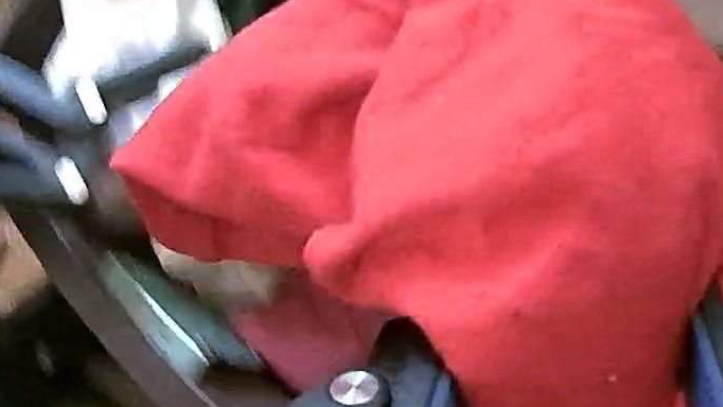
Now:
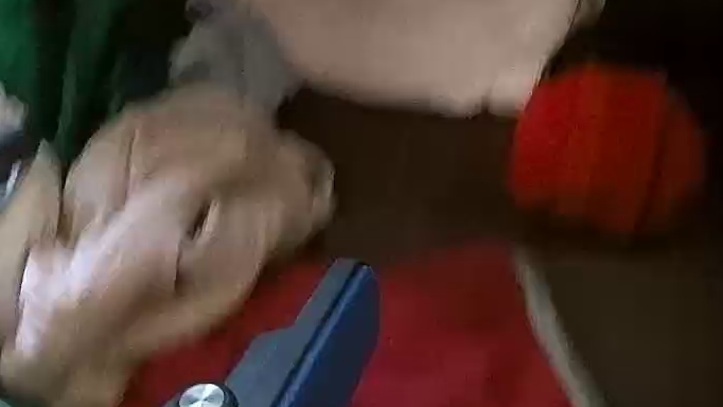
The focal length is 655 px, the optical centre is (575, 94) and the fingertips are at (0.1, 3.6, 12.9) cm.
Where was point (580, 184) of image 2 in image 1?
out of view
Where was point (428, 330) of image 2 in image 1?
[623, 287]
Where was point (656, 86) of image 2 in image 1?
out of view
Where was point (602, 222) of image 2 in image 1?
out of view
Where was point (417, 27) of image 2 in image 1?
out of view
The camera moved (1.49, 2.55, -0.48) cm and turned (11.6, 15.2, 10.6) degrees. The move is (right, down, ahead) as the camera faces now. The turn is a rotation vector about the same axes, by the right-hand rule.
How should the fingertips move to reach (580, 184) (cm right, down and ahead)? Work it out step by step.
In image 1: out of view, so can't triangulate
Depth by eye ≈ 21.2 cm
Right of the camera = (x - centre x) × depth / focal length = (580 - 575) × 21.2 / 655 = 0.2 cm
Down from the camera = (y - centre y) × depth / focal length = (184 - 94) × 21.2 / 655 = 2.9 cm
From the fingertips = (right, down, depth) - fingertips = (0.2, 2.9, 21.2) - (0.1, 3.6, 12.9) = (0.1, -0.7, 8.3) cm
Would the fingertips close on that exact spot? no
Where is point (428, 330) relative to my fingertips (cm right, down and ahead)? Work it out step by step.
In image 1: (623, 287)
Lens distortion: too large to triangulate
Depth by eye ≈ 19.3 cm
Right of the camera ≈ -4.6 cm
Down from the camera ≈ 7.4 cm
From the fingertips = (right, down, depth) - fingertips = (-4.6, 7.4, 19.3) - (0.1, 3.6, 12.9) = (-4.7, 3.8, 6.4) cm
Would the fingertips close on that exact spot? no
